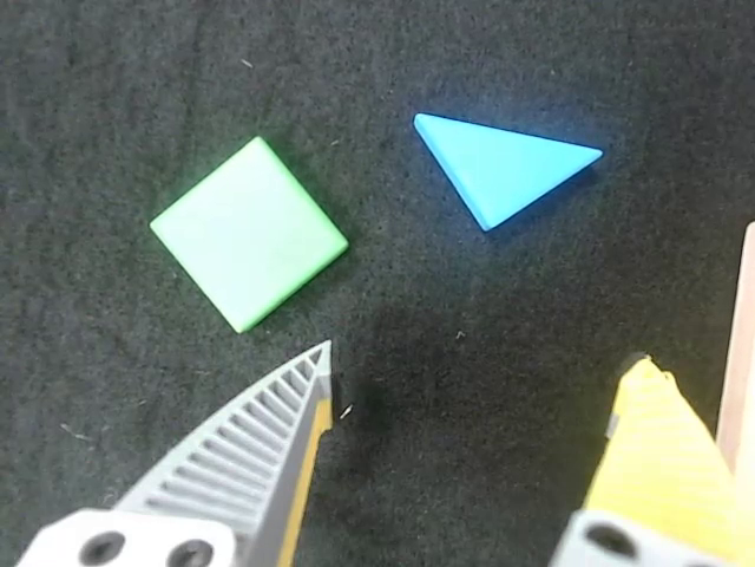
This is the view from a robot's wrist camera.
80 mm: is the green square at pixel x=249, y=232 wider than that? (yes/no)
no

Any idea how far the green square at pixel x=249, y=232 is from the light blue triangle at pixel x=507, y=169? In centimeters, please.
6.6 cm

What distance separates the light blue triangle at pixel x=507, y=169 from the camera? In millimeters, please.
133 mm

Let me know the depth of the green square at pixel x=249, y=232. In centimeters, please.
13.1 cm

